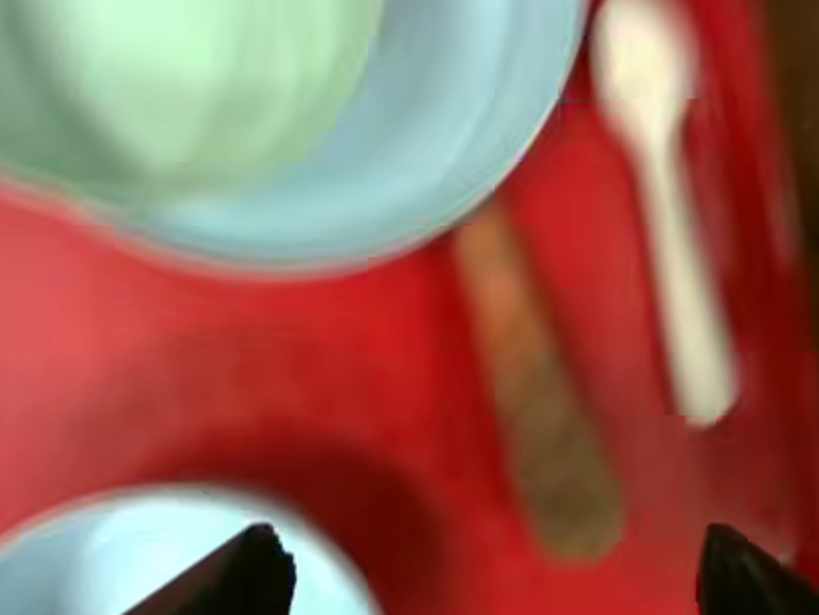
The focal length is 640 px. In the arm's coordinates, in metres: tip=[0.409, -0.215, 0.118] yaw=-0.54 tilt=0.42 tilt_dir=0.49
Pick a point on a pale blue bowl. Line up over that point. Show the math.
Pale blue bowl: at (97, 586)
Where the gripper would land: (409, 394)
Gap right in the image ≈ -0.098 m
Gap up in the image ≈ -0.058 m
Image right, in the arm's axes = (cos(yaw), sin(yaw)) = (cos(-0.54), sin(-0.54)) = (0.858, -0.514)
Image up, in the arm's axes = (-sin(yaw), cos(yaw)) = (0.514, 0.858)
Move = gap right × image right + gap up × image up = -0.098 × (0.858, -0.514) + (-0.058) × (0.514, 0.858) = (-0.114, 0.001) m
Goal = tip + move = (0.409, -0.215) + (-0.114, 0.001) = (0.295, -0.214) m
Length of the move = √((-0.114)² + 0.001²) = 0.114 m
Already lined up (within 0.02 m)? 0.114 ≥ 0.02, so no
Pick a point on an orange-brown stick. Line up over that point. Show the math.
Orange-brown stick: at (537, 432)
Where the gripper would land: (409, 394)
Gap right in the image ≈ 0.041 m
Gap up in the image ≈ -0.012 m
Image right, in the arm's axes = (cos(yaw), sin(yaw)) = (cos(-0.54), sin(-0.54)) = (0.858, -0.514)
Image up, in the arm's axes = (-sin(yaw), cos(yaw)) = (0.514, 0.858)
Move = gap right × image right + gap up × image up = 0.041 × (0.858, -0.514) + (-0.012) × (0.514, 0.858) = (0.029, -0.031) m
Goal = tip + move = (0.409, -0.215) + (0.029, -0.031) = (0.438, -0.246) m
Length of the move = √(0.029² + (-0.031)²) = 0.042 m
Already lined up (within 0.02 m)? 0.042 ≥ 0.02, so no
